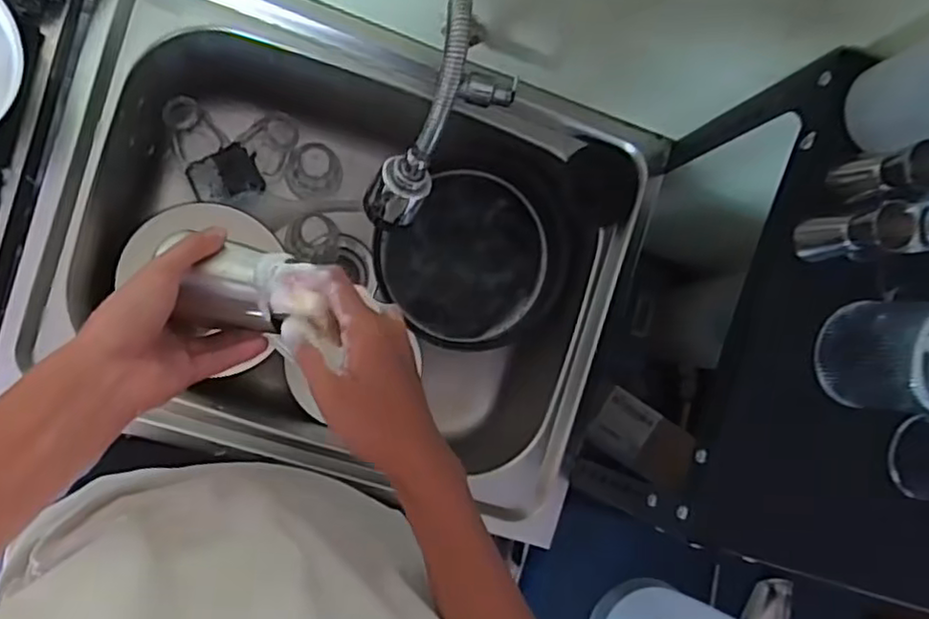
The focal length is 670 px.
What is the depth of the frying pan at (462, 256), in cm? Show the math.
Edges: (377, 256), (548, 256)
Real size: about 21.6 cm
Size in pixels = 548 - 377 = 171 px
Depth = focal length * real size / size in pixels = 670 * 21.6 / 171 = 84.6 cm
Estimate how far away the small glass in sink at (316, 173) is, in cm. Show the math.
Edges: (283, 171), (342, 171)
Real size: about 7.7 cm
Size in pixels = 342 - 283 = 59 px
Depth = focal length * real size / size in pixels = 670 * 7.7 / 59 = 87.4 cm
